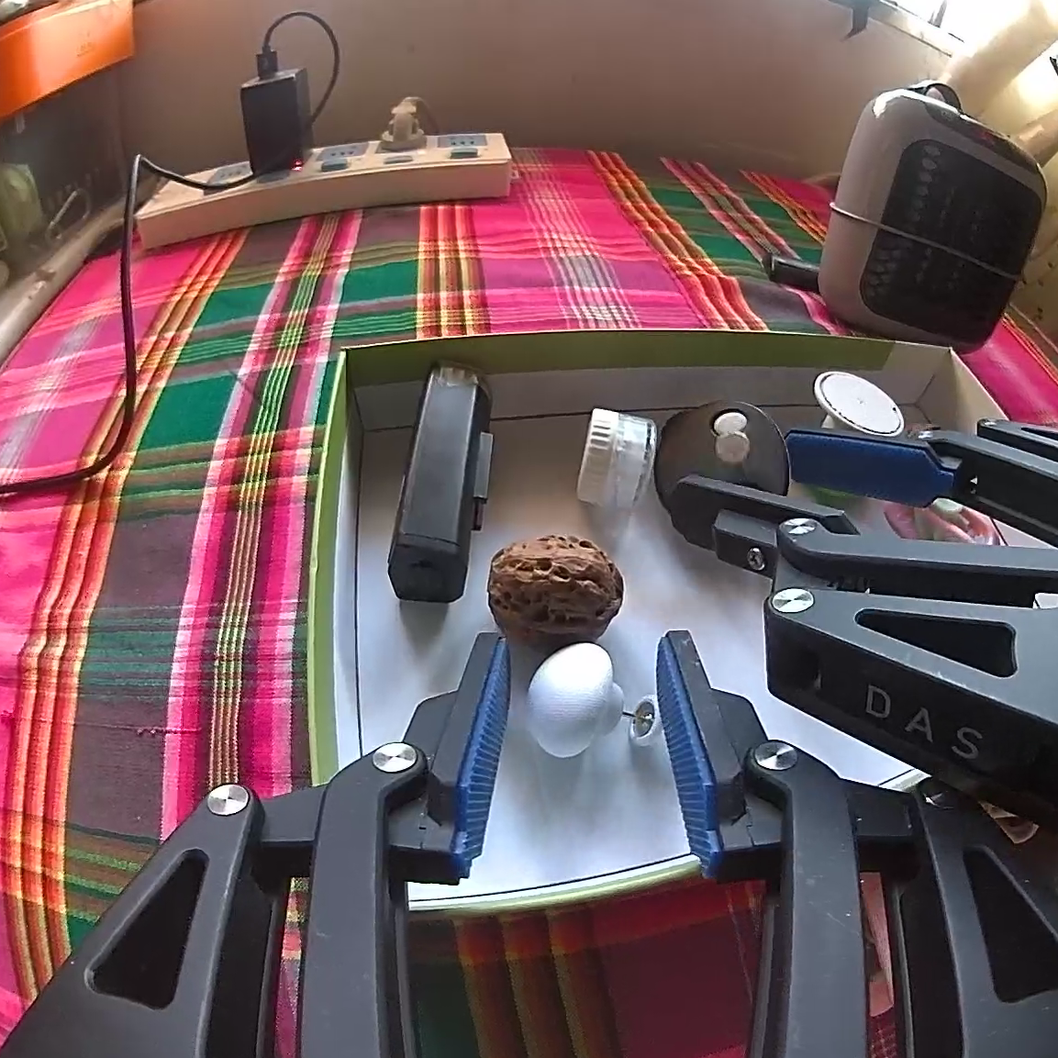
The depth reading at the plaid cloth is 11.8 cm.
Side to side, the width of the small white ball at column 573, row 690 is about 2.0 cm.
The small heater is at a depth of 19.9 cm.
